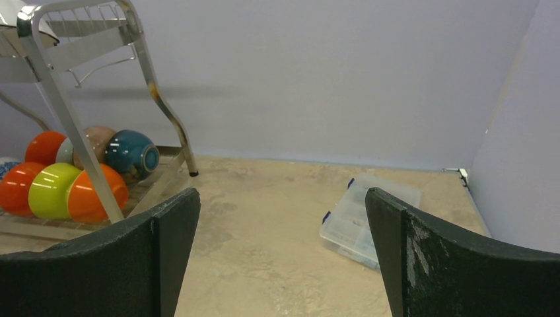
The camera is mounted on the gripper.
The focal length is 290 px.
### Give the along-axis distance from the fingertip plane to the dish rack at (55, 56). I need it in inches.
about 9.5 inches

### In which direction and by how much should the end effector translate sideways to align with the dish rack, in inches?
left 11.1 inches

